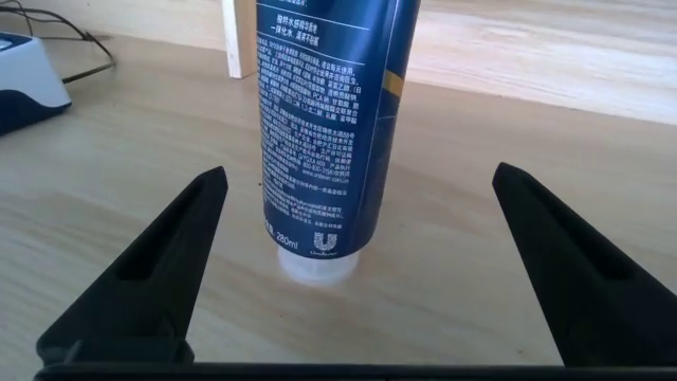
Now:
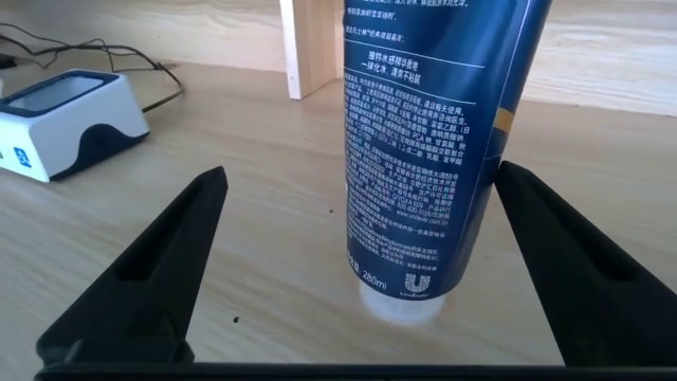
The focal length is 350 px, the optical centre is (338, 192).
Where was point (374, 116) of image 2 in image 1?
[282, 79]
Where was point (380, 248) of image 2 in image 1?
[290, 208]
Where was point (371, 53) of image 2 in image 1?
[279, 17]
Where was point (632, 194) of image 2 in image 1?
[534, 173]
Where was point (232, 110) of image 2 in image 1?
[167, 86]
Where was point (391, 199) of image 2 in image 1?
[298, 159]
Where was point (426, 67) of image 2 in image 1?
[325, 30]
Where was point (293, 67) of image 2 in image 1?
[233, 44]
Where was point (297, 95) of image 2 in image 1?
[237, 74]
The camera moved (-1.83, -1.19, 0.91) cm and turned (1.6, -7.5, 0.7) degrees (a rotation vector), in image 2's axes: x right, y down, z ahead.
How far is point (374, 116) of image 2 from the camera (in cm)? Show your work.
Match in image 1: (282, 79)
Lens distortion: small
With the camera's turn undone = (282, 79) rotated by (-1.6, 7.5, -0.7) degrees = (327, 91)
Parallax in x = 327 - 374 = -47 px
Pixels from centre = 327 - 338 = -11 px
Depth = (focal length · move right - pixels from centre · move ahead) / parallax = (350 · (-1.83) - (-11) · 0.91) / (-47) = (-640.5 - (-10.01)) / (-47) = -630.49 / (-47) = 13.4 cm
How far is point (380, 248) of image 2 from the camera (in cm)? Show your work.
Match in image 1: (290, 208)
Lens distortion: small
With the camera's turn undone = (290, 208) rotated by (-1.6, 7.5, -0.7) degrees = (336, 218)
Parallax in x = 336 - 380 = -44 px
Pixels from centre = 336 - 338 = -2 px
Depth = (focal length · move right - pixels from centre · move ahead) / parallax = (350 · (-1.83) - (-2) · 0.91) / (-44) = (-640.5 - (-1.82)) / (-44) = -638.68 / (-44) = 14.5 cm
